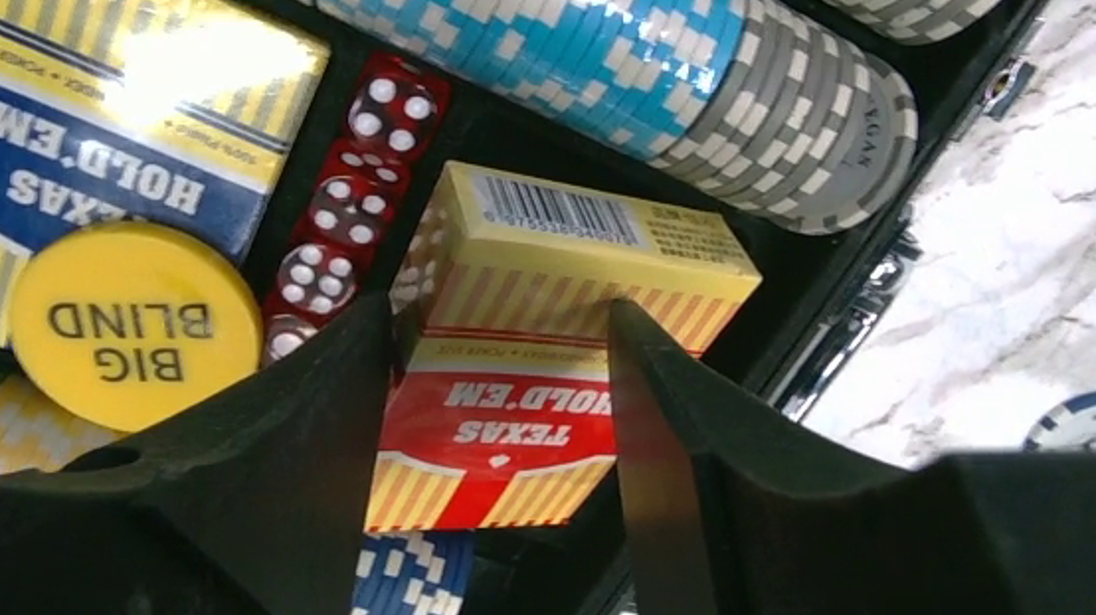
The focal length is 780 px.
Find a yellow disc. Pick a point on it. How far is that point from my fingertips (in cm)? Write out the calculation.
Where the fingertips would meet: at (500, 318), depth ~ 14.9 cm
Yellow disc: at (135, 321), depth ~ 15.9 cm
Ahead = object depth - fingertip depth = 15.9 - 14.9 = 1.0 cm
Right of the fingertips ~ -7.6 cm
Down from the fingertips ~ 0.2 cm
Distance = sqrt(ahead**2 + right**2 + down**2) = sqrt(1.0**2 + (-7.6)**2 + 0.2**2) = 7.7 cm
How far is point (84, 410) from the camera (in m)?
0.17
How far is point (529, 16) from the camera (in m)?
0.13
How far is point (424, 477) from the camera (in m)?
0.16
